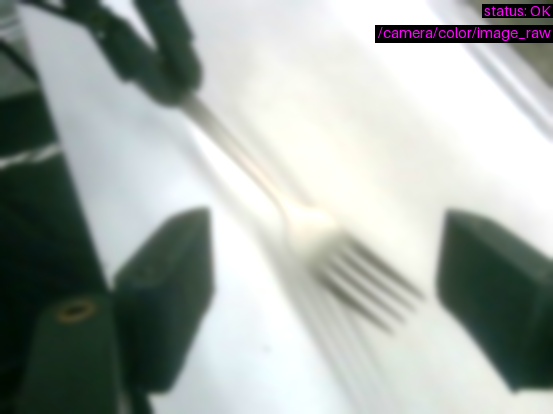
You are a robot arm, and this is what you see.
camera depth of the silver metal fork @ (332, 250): 186 mm
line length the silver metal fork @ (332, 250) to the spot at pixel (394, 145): 69 mm
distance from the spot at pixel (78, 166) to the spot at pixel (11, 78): 965 mm
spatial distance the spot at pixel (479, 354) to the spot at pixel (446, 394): 24 mm
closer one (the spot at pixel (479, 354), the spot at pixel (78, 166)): the spot at pixel (479, 354)
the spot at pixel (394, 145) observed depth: 204 mm
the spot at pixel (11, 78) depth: 948 mm
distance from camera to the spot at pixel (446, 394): 160 mm
